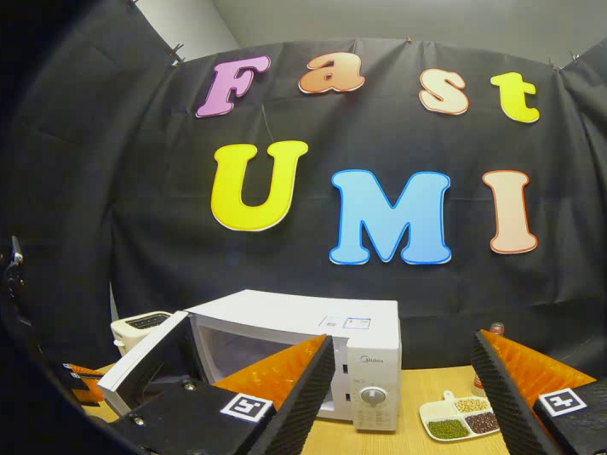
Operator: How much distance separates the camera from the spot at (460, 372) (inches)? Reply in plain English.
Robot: The depth is 20 inches.
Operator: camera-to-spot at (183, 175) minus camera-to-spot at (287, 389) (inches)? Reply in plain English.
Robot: by 31 inches
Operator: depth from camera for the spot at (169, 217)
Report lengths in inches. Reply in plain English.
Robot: The camera is 34 inches from the spot at (169, 217).
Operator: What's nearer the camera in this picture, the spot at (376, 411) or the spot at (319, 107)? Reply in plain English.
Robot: Looks like the spot at (376, 411).
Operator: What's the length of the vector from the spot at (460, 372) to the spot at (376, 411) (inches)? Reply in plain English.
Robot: Roughly 13 inches in a straight line.
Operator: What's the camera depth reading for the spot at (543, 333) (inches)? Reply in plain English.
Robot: Somewhere near 21 inches.
